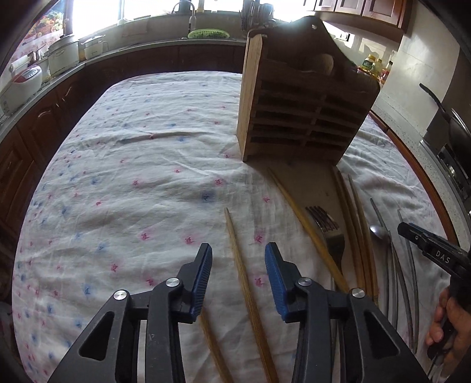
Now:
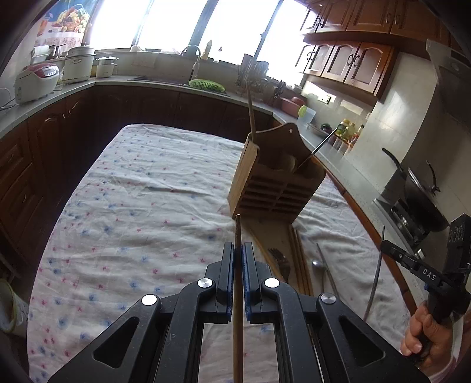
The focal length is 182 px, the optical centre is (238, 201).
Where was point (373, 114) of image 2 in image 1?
[401, 48]
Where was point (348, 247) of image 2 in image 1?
[407, 201]
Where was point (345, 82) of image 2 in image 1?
[363, 14]
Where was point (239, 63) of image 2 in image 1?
[240, 9]
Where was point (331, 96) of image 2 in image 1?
[350, 34]
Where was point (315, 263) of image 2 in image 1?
[373, 229]
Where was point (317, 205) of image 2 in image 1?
[362, 142]
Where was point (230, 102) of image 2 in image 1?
[237, 45]
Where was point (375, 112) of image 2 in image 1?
[403, 46]
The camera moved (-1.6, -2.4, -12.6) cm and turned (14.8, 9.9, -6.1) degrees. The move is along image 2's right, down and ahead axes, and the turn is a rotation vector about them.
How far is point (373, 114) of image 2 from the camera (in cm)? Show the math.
Same point in image 1: (401, 48)
Lens distortion: too large to triangulate
Depth by eye ~ 74.8 cm
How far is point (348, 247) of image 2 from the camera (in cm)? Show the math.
Same point in image 1: (407, 201)
Lens distortion: too large to triangulate
Depth by eye ~ 38.2 cm
